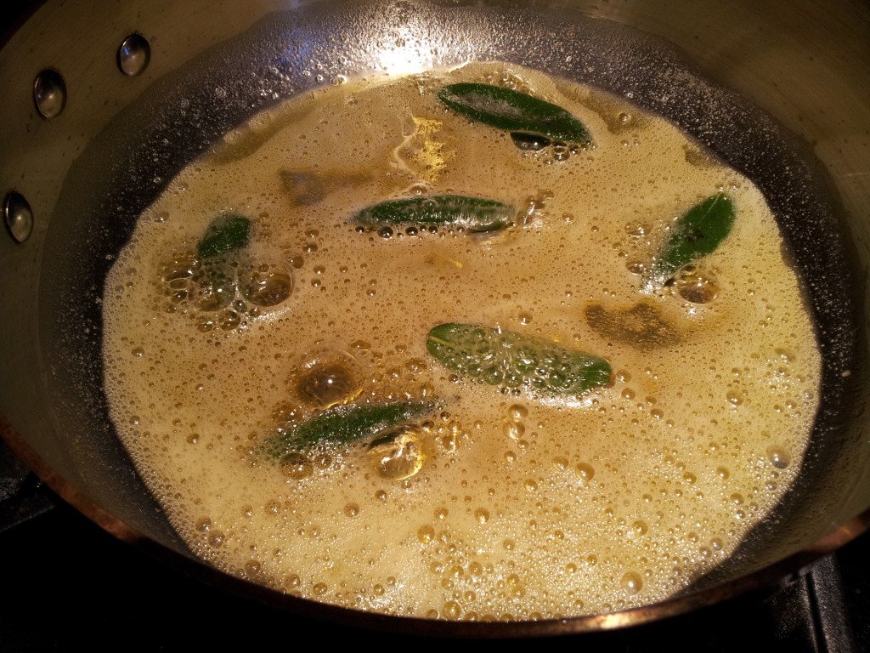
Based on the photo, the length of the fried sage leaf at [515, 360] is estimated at 51 millimeters.
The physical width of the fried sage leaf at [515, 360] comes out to 15 millimeters.
